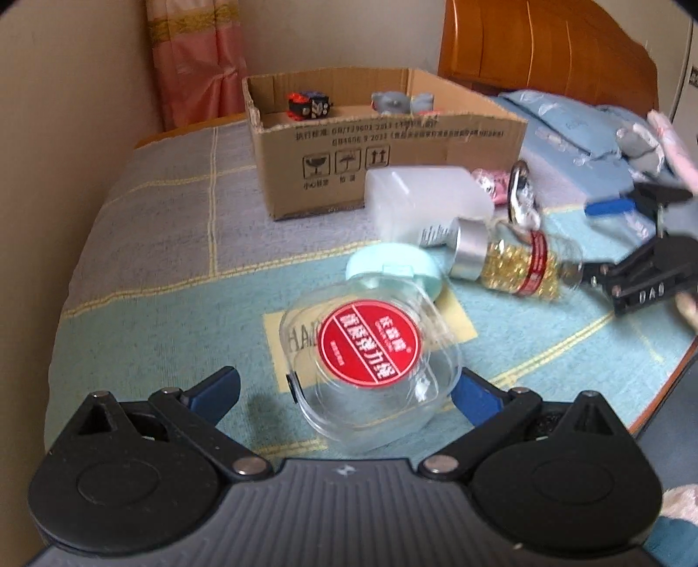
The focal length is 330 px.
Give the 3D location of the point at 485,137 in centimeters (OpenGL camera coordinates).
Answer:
(12.4, 13.7, -24.5)

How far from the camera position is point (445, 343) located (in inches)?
5.35

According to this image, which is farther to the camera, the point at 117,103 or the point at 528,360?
the point at 117,103

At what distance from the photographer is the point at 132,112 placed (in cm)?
46.9

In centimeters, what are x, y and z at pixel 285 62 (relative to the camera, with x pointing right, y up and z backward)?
(-19.8, 76.8, -87.5)

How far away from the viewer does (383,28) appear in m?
0.851

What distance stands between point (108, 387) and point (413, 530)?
18.8 cm

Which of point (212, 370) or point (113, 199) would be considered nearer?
point (212, 370)

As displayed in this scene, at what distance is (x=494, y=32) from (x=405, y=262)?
1.156 metres

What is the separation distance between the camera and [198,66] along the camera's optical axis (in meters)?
0.568

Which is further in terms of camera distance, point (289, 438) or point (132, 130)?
point (132, 130)

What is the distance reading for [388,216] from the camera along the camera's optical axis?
211 mm

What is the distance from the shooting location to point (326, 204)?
24.9 cm

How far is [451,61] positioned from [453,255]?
3.386 feet

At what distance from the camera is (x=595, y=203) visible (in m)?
0.244

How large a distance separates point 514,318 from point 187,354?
0.205 metres

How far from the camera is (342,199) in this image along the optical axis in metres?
0.250

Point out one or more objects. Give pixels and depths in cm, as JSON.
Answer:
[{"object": "open cardboard box", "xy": [384, 144], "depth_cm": 22.5}, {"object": "red round label", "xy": [371, 362], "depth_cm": 12.8}]
